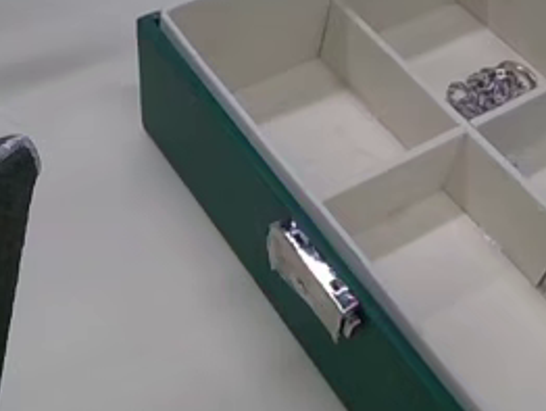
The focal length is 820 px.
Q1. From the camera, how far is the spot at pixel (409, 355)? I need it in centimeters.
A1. 21.8 centimeters, roughly.

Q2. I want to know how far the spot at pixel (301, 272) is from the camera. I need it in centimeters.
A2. Its depth is about 23.5 centimeters.

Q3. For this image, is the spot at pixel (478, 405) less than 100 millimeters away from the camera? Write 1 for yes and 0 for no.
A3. 0

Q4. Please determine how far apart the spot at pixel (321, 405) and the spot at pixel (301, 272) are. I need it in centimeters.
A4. 5.3 centimeters or so.

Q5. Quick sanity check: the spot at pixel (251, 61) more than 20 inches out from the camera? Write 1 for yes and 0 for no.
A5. 0

